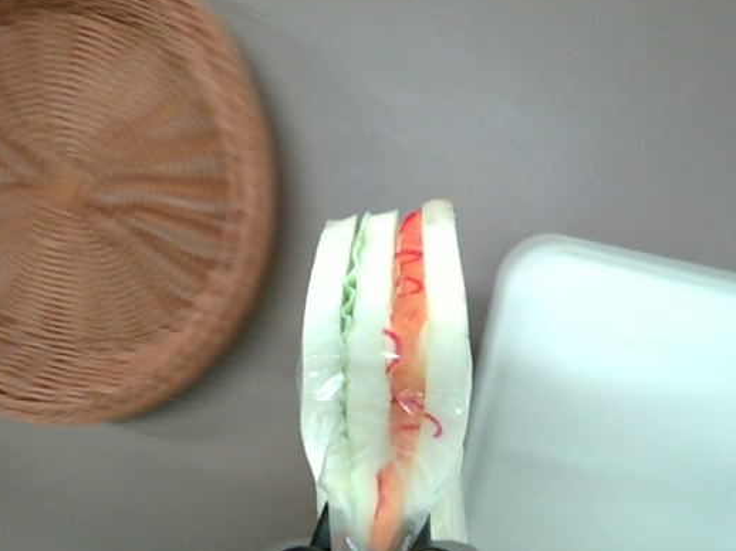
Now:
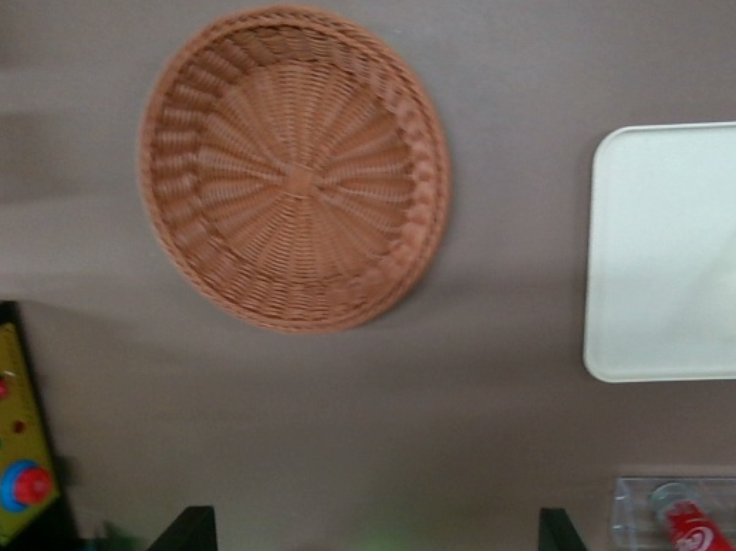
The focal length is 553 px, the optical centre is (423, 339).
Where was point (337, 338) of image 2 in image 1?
[86, 432]
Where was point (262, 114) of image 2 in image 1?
[33, 78]
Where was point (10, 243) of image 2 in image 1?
out of view
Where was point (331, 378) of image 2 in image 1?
[66, 487]
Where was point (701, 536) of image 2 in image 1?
out of view
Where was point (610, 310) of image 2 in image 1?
[489, 497]
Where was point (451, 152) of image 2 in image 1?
[301, 208]
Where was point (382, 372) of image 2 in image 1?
[142, 499]
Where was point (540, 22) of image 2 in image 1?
[465, 57]
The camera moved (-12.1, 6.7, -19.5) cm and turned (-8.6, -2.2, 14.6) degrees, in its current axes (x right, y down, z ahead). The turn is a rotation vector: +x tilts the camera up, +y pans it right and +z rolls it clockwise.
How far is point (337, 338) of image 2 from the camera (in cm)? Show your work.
Same point in image 1: (86, 432)
Lens distortion: small
Corrected for the turn = (86, 432) rotated by (8.6, 2.2, -14.6) degrees = (144, 423)
Shift in x = 144 - 337 = -193 px
Pixels from centre = 144 - 423 = -279 px
Depth = (focal length · move right - pixels from centre · move ahead) / shift = (553 · (-12.1) - (-279) · (-19.5)) / (-193) = (-6691.3 - 5440.5) / (-193) = -12131.8 / (-193) = 62.9 cm
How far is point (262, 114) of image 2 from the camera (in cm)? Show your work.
Same point in image 1: (33, 78)
Lens distortion: small
Corrected for the turn = (33, 78) rotated by (8.6, 2.2, -14.6) degrees = (-28, 92)
Shift in x = -28 - 262 = -290 px
Pixels from centre = -28 - 423 = -451 px
Depth = (focal length · move right - pixels from centre · move ahead) / shift = (553 · (-12.1) - (-451) · (-19.5)) / (-290) = (-6691.3 - 8794.5) / (-290) = -15485.8 / (-290) = 53.4 cm
